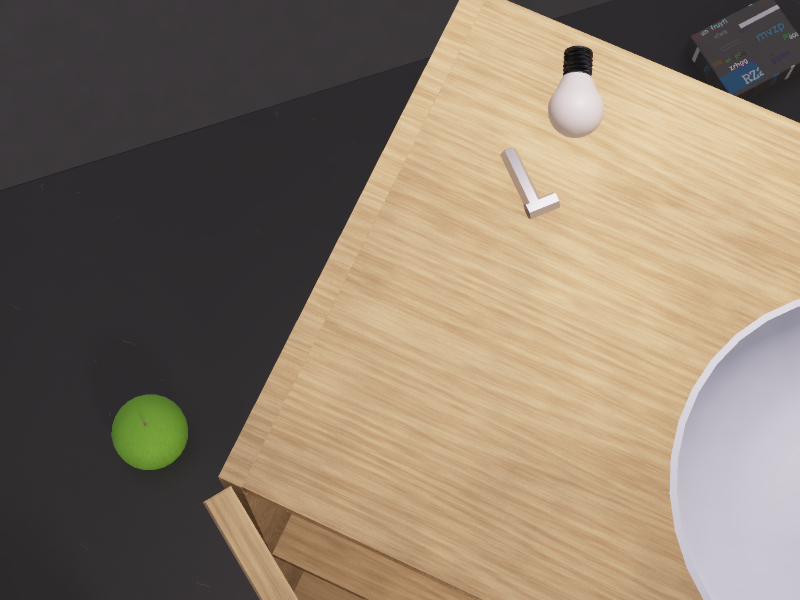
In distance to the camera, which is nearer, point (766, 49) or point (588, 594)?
point (588, 594)

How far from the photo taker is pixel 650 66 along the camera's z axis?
750 mm

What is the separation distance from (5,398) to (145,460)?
0.150 m

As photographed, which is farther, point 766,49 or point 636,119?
point 766,49

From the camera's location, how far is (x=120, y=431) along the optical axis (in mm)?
1283

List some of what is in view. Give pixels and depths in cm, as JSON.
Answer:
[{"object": "bulb", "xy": [576, 96], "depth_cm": 71.7}]

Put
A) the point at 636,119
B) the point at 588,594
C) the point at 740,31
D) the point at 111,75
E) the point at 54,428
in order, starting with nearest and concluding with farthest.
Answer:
the point at 588,594 → the point at 636,119 → the point at 54,428 → the point at 740,31 → the point at 111,75

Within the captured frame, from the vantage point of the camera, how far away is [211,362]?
135.4 cm

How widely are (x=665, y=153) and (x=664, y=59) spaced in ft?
2.409

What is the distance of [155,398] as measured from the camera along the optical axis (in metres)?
1.295

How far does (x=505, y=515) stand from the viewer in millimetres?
685

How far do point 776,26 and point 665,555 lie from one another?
85.8 centimetres

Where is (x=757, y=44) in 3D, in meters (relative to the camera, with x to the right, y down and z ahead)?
(0.324, -0.231, 1.421)

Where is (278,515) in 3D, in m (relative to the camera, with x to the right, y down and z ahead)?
(-0.065, 0.115, 0.840)

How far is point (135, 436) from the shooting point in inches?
50.25

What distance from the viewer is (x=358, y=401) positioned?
70.0 cm

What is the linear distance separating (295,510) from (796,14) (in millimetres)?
950

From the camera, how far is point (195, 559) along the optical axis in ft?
4.276
